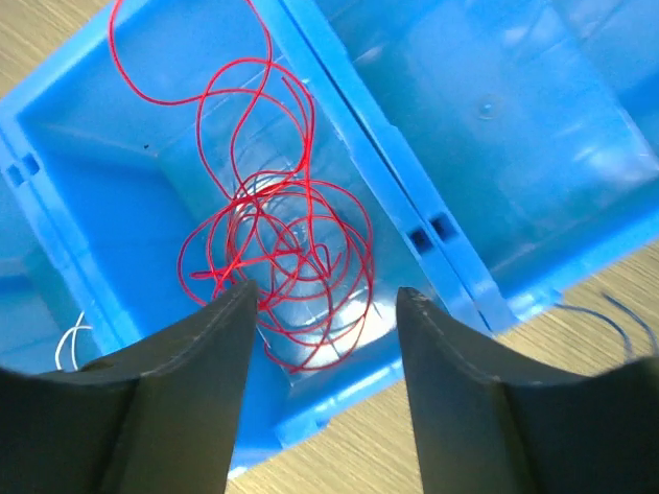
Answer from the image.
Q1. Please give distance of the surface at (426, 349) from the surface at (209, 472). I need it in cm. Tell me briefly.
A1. Best guess: 6.0 cm.

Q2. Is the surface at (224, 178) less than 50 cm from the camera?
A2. yes

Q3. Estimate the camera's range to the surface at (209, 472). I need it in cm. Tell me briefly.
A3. Looks like 9.6 cm.

